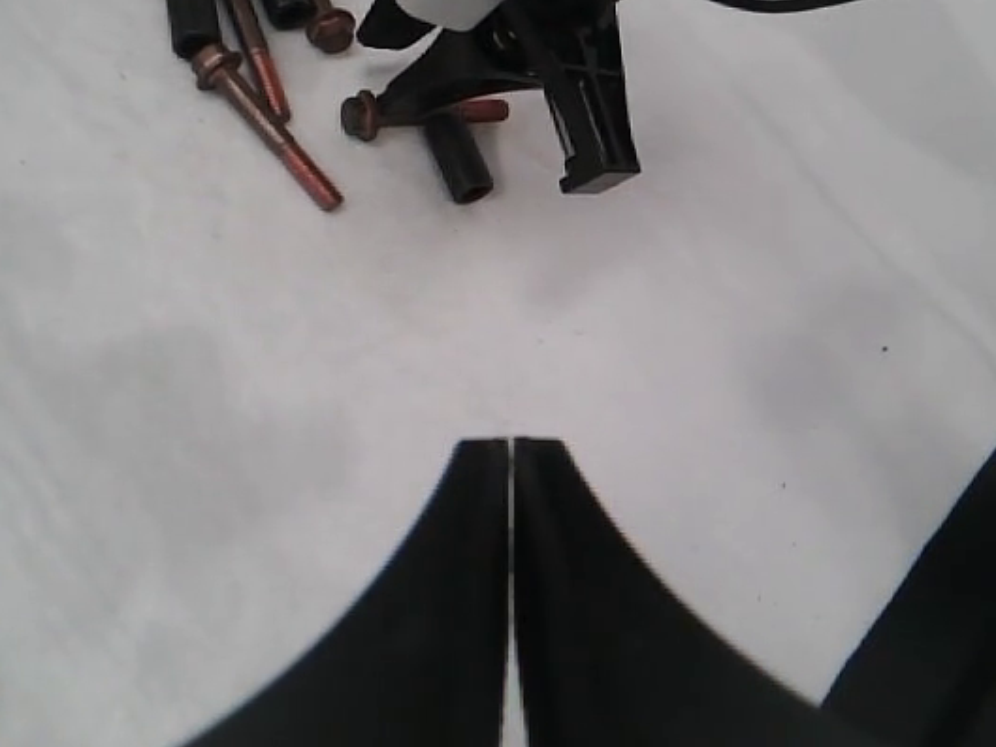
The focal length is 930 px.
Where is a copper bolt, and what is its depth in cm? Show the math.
Pixel: (217, 66)
Endpoints: (199, 52), (332, 183)
Span in pixels = √((332 − 199)² + (183 − 52)²) = 187 px
Real span ≈ 6.6 cm
Distance from the camera = focal length × real span ÷ span in pixels = 930 × 6.6 ÷ 187 = 32.8 cm
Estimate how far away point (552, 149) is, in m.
0.409
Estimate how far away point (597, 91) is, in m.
0.257
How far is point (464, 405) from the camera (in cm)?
33.9
